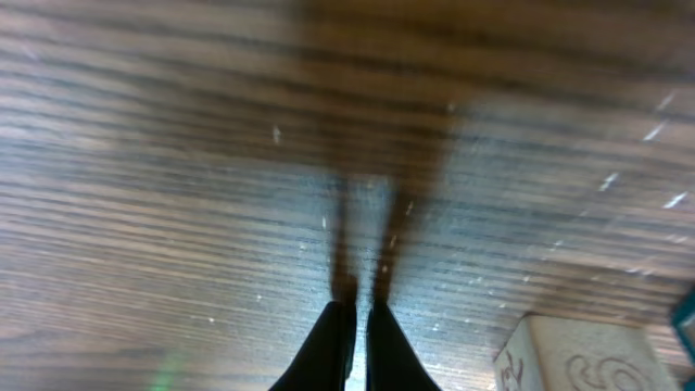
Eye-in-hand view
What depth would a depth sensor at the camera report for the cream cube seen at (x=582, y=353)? 8.1 cm
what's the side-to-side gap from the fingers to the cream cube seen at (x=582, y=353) right 5.6 cm
